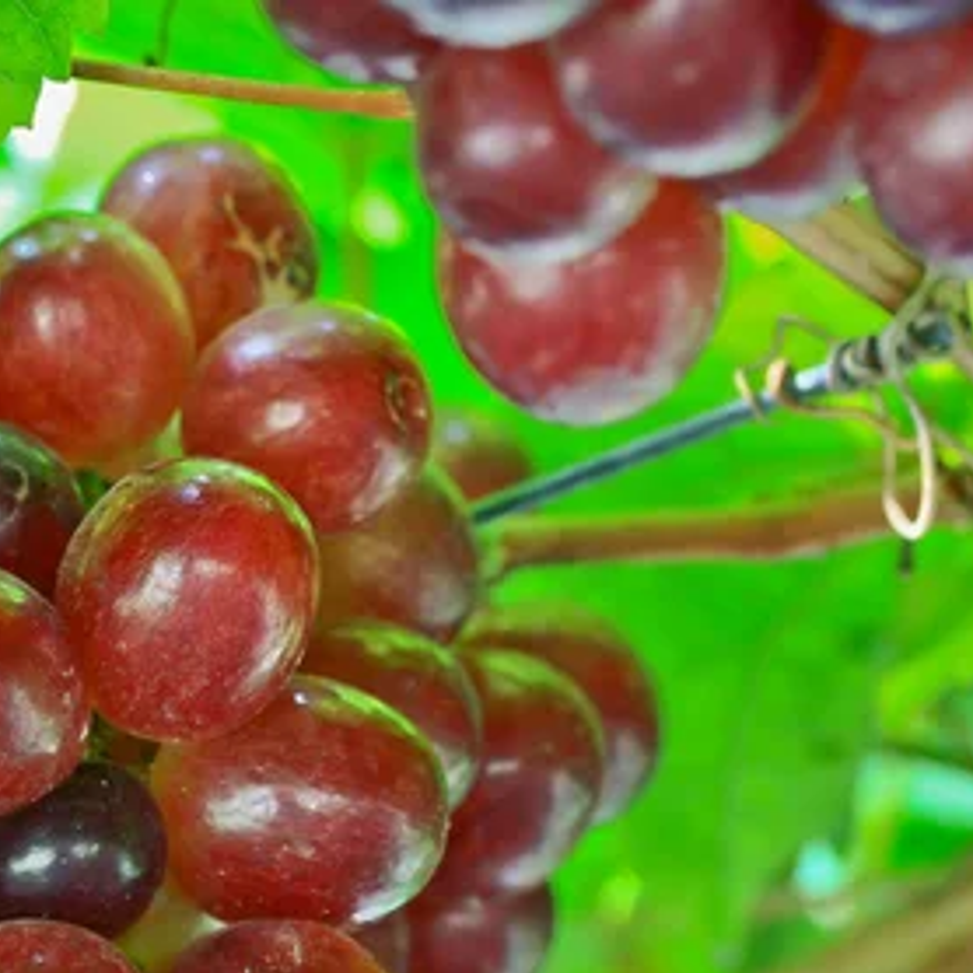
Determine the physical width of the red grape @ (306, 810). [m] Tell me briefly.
I'd estimate 0.021 m.
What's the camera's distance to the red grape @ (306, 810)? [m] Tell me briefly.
The depth is 0.320 m.
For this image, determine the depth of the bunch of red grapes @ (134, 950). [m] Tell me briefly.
About 0.334 m from the camera.
